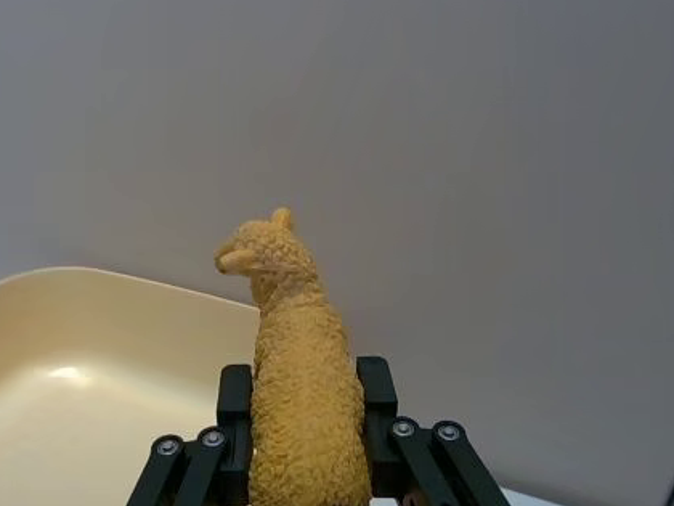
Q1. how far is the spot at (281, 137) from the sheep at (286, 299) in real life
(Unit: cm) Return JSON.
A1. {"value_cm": 18.7}

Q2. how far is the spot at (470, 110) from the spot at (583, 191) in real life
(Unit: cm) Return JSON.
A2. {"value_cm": 6.5}

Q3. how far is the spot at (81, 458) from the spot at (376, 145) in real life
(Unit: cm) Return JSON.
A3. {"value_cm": 25.9}

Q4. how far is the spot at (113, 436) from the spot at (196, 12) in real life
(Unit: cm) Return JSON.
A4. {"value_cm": 26.2}

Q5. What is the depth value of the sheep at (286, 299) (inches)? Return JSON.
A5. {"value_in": 6.7}

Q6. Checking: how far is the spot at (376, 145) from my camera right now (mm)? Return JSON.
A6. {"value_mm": 325}

